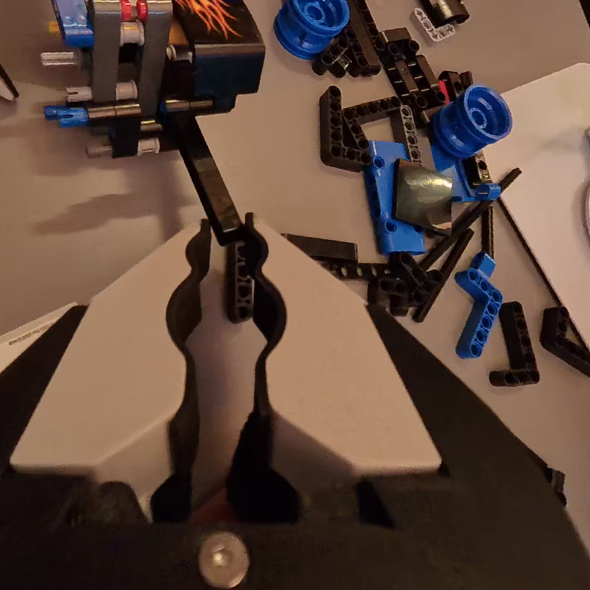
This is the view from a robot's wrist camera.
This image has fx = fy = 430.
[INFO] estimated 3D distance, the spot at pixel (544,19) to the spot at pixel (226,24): 296 millimetres
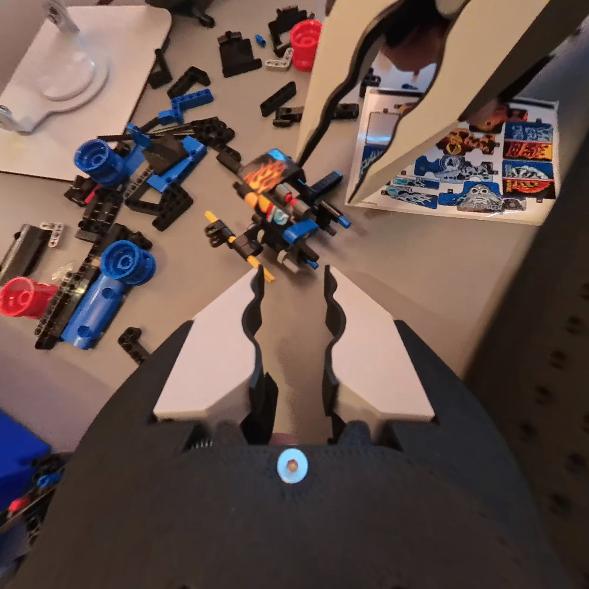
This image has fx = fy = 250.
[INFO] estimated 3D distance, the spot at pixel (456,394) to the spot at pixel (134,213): 257 millimetres
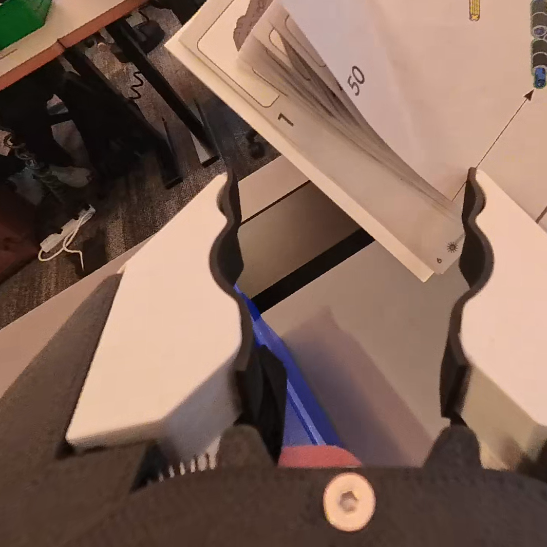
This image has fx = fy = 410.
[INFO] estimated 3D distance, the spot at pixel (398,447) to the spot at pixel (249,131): 1702 millimetres
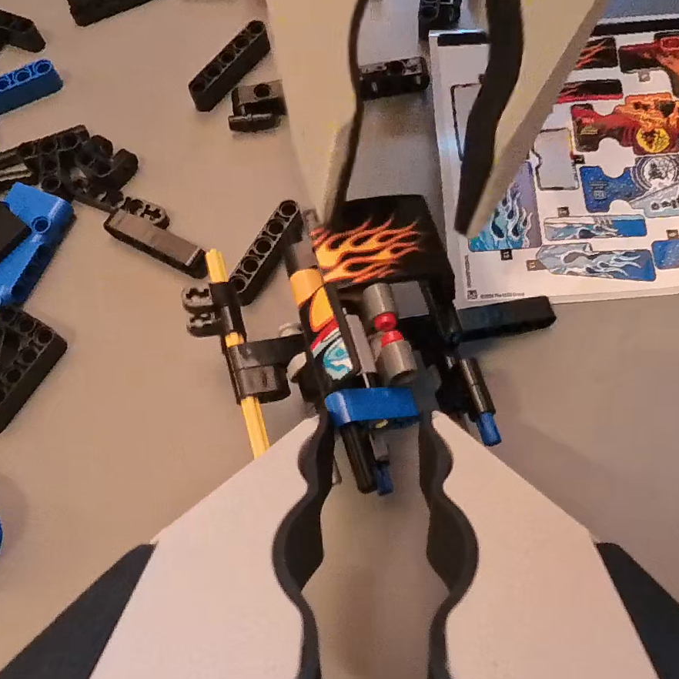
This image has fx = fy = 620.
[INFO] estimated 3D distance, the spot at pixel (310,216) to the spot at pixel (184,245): 74 millimetres
